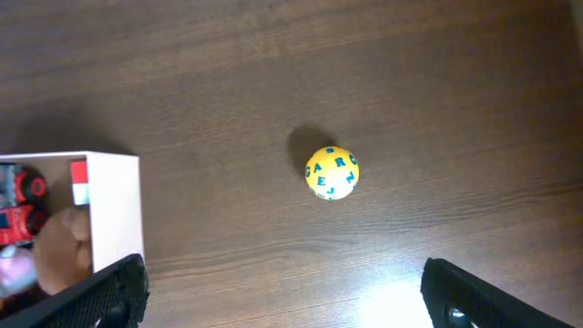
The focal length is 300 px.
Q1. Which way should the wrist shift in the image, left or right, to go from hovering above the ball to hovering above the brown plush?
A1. left

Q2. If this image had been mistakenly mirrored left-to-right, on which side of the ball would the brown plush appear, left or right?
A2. right

